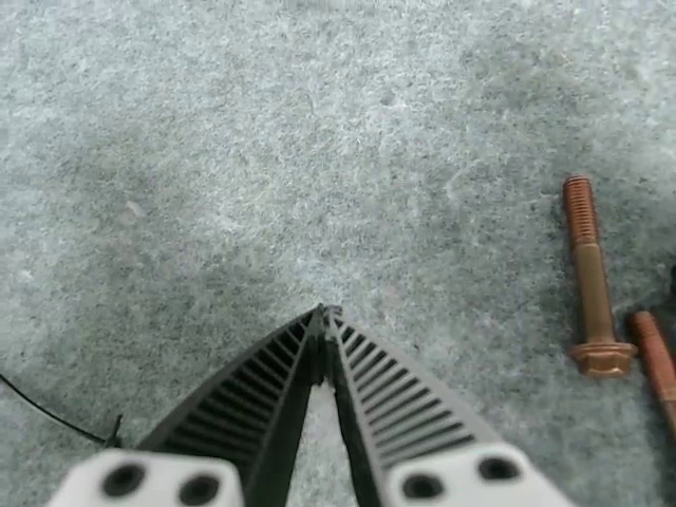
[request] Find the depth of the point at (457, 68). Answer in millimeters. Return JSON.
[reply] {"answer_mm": 206}
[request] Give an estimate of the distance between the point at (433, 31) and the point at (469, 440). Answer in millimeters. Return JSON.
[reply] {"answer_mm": 188}
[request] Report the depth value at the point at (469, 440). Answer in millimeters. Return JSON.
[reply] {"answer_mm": 80}
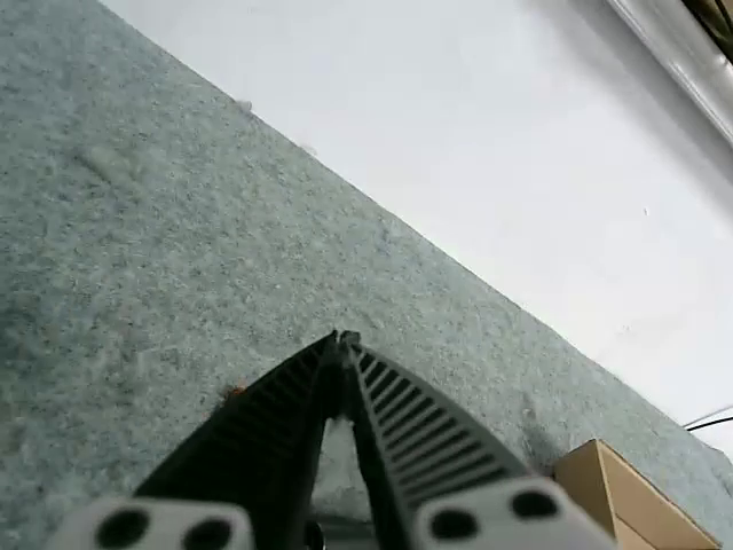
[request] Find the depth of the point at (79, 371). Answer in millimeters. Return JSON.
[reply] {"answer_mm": 200}
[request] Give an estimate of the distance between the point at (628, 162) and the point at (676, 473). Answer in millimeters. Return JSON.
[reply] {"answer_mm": 330}
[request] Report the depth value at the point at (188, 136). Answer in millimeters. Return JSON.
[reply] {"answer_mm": 342}
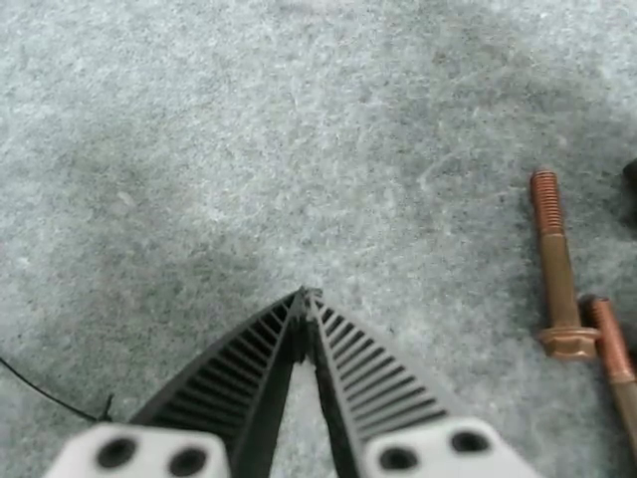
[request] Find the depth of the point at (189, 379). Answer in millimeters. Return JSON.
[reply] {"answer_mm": 91}
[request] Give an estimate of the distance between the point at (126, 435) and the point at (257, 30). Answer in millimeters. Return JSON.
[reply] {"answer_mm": 205}
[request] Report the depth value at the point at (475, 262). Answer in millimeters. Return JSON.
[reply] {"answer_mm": 174}
